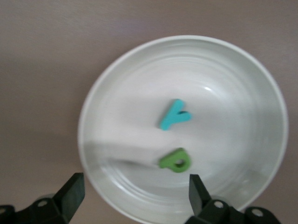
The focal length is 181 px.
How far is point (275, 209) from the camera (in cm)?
22.0
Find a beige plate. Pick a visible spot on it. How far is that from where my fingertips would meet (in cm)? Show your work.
Where the fingertips would meet: pixel (138, 178), depth: about 16.4 cm
Beige plate: pixel (93, 116), depth: about 17.2 cm
Ahead = object depth - fingertip depth = 17.2 - 16.4 = 0.8 cm
Right of the fingertips: about -4.3 cm
Down from the fingertips: about -5.6 cm
Straight-line distance = sqrt(ahead^2 + right^2 + down^2) = sqrt(0.8^2 + (-4.3)^2 + (-5.6)^2) = 7.1 cm
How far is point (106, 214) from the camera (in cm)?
22.4
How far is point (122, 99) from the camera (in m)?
0.179
